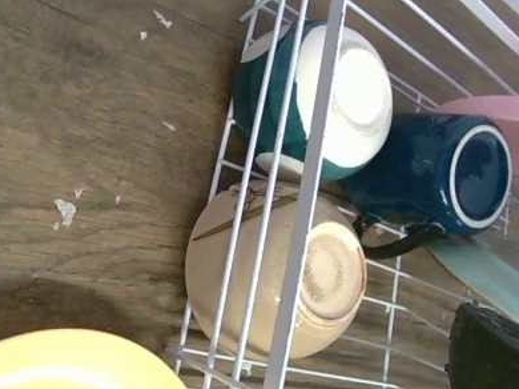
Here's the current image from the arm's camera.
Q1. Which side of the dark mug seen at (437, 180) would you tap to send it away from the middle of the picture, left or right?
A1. Left

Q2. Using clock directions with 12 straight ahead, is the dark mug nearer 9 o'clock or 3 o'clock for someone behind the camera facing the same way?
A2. 3 o'clock

